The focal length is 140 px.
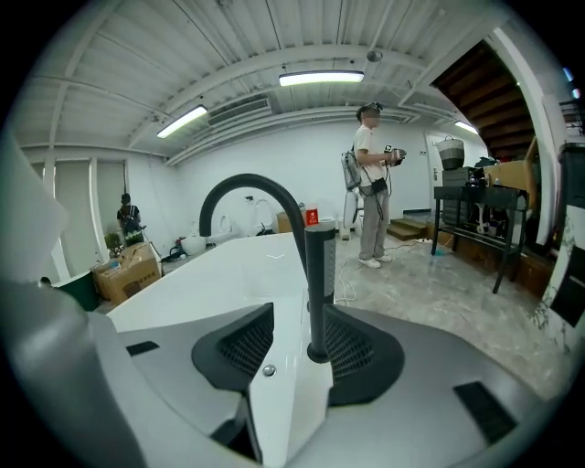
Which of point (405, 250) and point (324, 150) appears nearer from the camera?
point (405, 250)

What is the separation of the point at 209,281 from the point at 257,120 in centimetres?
382.8

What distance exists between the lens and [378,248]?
200.7 cm

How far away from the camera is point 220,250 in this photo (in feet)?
3.76

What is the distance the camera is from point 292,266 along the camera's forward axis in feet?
4.24

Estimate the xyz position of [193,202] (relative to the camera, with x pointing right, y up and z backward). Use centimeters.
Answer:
(-350.2, 114.9, -426.4)

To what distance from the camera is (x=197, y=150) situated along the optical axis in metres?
3.40

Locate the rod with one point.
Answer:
(320,274)

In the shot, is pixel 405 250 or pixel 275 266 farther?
pixel 405 250

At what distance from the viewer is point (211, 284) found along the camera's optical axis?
0.93 metres

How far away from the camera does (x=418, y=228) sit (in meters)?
2.52

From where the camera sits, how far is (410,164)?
318.1 cm

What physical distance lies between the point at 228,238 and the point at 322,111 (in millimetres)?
4165

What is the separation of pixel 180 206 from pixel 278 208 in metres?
3.65

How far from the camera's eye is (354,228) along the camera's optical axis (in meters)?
3.67

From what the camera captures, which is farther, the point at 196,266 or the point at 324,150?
the point at 324,150

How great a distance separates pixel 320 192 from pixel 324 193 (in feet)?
0.34

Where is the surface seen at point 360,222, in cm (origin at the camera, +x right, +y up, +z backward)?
(167.8, 29.8, -318.2)
